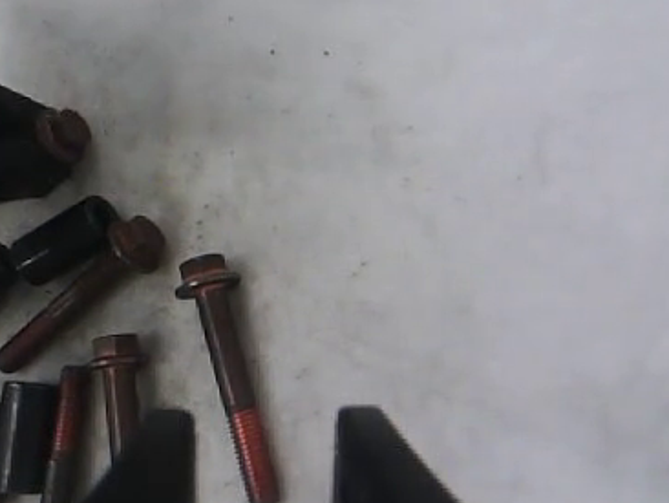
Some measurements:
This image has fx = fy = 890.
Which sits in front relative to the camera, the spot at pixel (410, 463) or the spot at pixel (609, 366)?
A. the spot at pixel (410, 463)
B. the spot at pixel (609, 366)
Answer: A. the spot at pixel (410, 463)
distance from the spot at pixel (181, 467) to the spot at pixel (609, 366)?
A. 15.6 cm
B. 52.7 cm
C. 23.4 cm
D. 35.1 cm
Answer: A. 15.6 cm
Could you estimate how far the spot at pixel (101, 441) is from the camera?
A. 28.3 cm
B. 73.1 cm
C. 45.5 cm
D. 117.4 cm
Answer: A. 28.3 cm
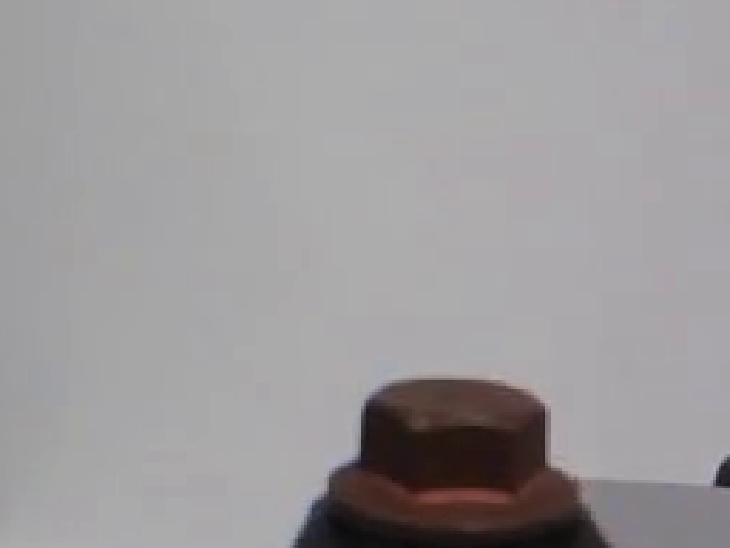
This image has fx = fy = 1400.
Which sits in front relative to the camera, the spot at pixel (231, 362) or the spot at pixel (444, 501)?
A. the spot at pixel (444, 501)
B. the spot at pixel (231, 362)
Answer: A. the spot at pixel (444, 501)
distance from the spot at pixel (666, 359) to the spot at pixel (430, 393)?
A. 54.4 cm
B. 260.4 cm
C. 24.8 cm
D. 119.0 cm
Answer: A. 54.4 cm
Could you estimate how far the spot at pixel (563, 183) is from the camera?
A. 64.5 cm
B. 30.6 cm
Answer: A. 64.5 cm
